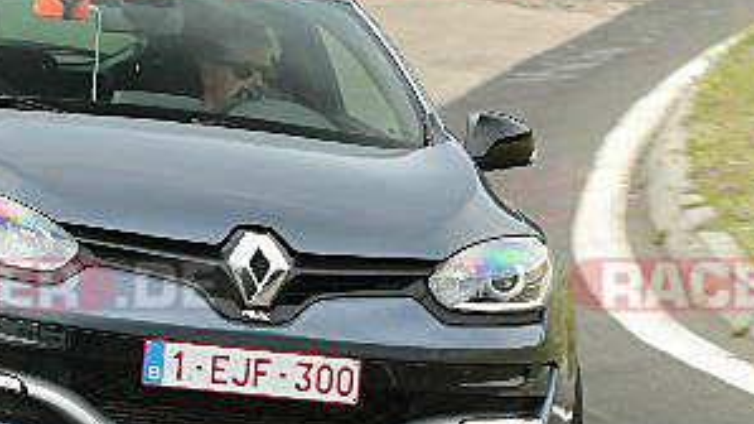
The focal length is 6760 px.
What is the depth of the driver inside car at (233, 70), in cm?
1907.8
